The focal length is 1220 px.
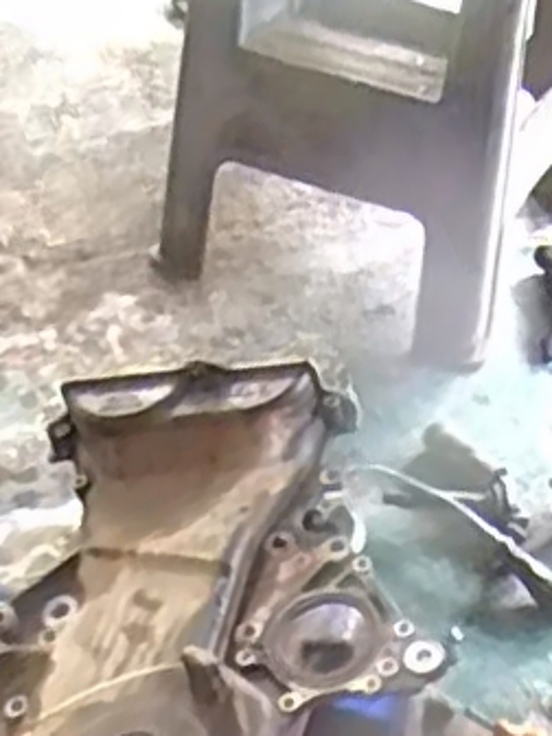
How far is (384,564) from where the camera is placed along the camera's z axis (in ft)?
3.883

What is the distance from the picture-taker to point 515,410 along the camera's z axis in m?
1.366

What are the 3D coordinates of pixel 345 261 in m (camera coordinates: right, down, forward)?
(0.090, -0.138, 1.593)

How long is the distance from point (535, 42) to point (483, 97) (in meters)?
0.339

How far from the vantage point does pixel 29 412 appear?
1342 mm

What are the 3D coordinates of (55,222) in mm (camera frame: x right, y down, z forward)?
(-289, -192, 1658)

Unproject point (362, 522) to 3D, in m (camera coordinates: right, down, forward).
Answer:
(0.086, 0.154, 1.206)

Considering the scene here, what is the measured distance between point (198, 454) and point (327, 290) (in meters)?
0.615

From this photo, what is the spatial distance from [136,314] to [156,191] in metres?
0.268

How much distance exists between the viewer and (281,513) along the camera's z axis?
0.915 m

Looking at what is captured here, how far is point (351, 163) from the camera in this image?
1366mm

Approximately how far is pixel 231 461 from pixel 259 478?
0.087 feet

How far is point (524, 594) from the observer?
114.6 centimetres

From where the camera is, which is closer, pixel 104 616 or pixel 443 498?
pixel 104 616

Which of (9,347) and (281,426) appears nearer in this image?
(281,426)

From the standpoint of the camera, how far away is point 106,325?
144.2 centimetres

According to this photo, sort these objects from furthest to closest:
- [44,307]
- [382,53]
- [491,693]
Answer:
[44,307] → [382,53] → [491,693]

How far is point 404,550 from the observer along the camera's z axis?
118.7cm

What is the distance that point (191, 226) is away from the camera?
5.061 feet

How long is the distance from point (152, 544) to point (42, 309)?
61.0 centimetres

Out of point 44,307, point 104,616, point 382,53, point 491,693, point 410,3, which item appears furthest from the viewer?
point 410,3

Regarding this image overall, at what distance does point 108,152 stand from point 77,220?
0.144 meters

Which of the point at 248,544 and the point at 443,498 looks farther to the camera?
the point at 443,498
